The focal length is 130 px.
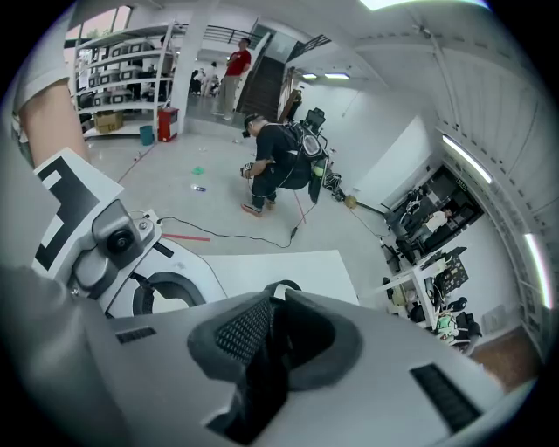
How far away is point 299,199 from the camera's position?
2043mm

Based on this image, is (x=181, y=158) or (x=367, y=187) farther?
(x=367, y=187)

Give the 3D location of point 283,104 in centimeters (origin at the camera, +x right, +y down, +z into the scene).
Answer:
(14.4, -387.3, 327.8)

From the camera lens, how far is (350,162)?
2611mm

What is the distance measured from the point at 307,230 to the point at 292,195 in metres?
0.657

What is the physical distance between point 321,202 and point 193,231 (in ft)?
6.719

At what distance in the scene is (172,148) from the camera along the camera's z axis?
159.8cm

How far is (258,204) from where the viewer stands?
57.38 inches

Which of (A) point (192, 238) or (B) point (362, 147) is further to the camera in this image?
(B) point (362, 147)

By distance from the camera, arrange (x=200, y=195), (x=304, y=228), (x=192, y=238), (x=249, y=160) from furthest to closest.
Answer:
1. (x=249, y=160)
2. (x=304, y=228)
3. (x=200, y=195)
4. (x=192, y=238)

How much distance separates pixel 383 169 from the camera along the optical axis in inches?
87.66

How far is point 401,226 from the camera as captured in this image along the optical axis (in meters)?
3.056

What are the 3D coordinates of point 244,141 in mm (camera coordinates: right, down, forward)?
(-746, -1876, 2569)

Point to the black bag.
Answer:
(312, 140)

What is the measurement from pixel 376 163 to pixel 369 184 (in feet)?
1.821

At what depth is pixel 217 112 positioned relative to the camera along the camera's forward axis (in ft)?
7.171

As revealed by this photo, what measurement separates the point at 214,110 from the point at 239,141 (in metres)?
0.974

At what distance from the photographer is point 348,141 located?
2.649 m
